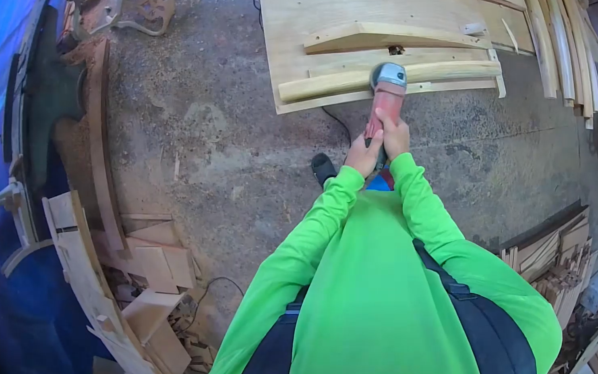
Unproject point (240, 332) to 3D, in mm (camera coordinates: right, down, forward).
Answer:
(-85, 197, 288)

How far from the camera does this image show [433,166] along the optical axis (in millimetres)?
1345

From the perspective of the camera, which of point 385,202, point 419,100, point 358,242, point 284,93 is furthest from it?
point 419,100

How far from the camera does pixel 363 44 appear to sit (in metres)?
0.556

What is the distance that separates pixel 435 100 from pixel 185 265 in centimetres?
197.2

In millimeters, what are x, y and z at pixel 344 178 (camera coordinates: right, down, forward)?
(88, -17, 474)

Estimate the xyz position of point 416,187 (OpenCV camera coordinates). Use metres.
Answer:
(0.222, 0.003, 0.435)

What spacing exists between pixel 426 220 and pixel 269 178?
1.155 metres

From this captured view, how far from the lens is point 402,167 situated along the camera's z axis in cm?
45.9

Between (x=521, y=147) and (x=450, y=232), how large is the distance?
1.569m

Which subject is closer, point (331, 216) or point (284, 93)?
point (331, 216)

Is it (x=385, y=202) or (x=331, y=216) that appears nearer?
(x=331, y=216)

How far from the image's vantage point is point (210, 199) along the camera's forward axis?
155.4 cm

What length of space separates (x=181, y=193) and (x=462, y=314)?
169.1 cm

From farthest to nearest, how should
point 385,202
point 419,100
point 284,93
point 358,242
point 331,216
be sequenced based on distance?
point 419,100 > point 284,93 > point 385,202 > point 331,216 > point 358,242

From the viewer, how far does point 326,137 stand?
142.0cm

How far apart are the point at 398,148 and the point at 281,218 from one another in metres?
1.126

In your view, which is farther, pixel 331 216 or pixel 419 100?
pixel 419 100

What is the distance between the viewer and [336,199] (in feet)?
1.529

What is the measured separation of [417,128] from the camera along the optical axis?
4.354ft

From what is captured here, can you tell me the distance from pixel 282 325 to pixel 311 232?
196 mm

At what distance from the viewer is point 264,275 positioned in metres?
0.404

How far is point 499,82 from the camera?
534 mm
